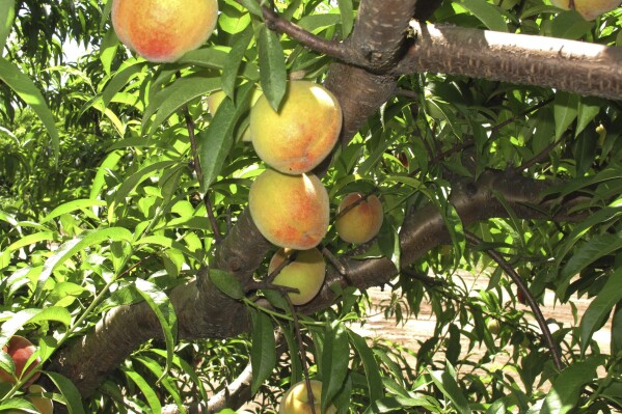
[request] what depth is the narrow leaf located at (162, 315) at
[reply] 34.9 inches
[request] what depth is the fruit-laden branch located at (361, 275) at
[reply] 45.2 inches
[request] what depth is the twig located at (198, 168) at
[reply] 37.3 inches
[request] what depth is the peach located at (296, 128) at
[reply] 30.5 inches
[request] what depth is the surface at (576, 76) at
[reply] 26.9 inches
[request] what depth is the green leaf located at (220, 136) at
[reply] 29.9 inches
